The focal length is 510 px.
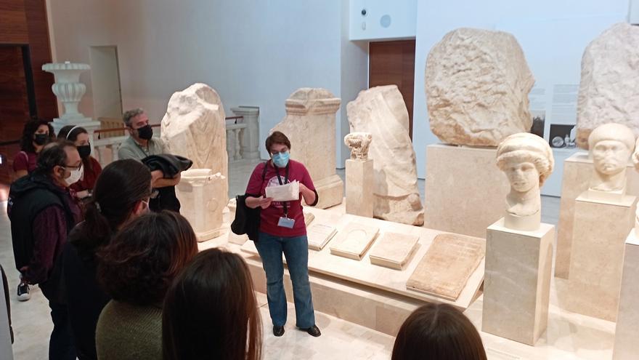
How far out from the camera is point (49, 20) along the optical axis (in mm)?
10695

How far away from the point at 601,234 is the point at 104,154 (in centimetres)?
1034

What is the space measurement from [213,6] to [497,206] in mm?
9001

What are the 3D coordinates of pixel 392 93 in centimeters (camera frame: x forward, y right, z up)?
(623, 90, 106)

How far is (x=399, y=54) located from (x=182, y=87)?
223 inches

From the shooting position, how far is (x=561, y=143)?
7762 mm

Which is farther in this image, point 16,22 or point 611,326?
point 16,22

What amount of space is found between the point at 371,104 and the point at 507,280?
3.41 meters

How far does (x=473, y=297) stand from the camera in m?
3.86

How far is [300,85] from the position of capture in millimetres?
10531

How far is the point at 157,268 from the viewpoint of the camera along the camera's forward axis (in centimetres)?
154

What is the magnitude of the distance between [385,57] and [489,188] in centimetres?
597

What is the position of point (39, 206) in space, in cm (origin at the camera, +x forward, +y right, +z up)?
(283, -157, -15)

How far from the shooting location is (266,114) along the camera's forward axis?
11188 millimetres

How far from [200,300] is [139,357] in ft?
1.21

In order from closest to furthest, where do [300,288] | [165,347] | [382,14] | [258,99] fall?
[165,347]
[300,288]
[382,14]
[258,99]

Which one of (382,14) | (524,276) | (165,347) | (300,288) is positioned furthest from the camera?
(382,14)

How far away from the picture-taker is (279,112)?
35.9 ft

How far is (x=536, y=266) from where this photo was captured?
3.17 m

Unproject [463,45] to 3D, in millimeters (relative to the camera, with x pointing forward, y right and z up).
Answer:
(4805, 1368, 1275)

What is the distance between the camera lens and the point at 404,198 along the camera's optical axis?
608 cm

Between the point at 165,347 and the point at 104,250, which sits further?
the point at 104,250

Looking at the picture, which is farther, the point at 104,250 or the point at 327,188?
the point at 327,188
